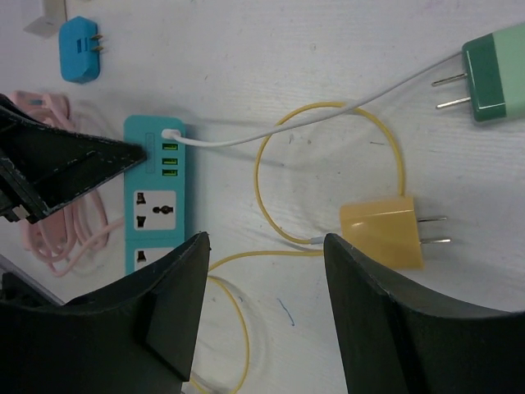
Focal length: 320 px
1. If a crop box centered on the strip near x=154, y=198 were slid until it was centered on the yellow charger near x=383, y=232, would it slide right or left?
right
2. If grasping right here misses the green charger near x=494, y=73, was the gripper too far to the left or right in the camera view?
left
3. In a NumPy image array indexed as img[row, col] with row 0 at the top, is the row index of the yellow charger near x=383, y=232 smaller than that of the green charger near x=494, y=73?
no
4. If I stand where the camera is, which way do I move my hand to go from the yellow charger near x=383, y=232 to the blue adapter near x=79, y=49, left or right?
left
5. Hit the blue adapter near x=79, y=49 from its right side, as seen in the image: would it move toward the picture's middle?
no
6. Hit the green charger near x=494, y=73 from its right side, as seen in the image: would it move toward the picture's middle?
yes
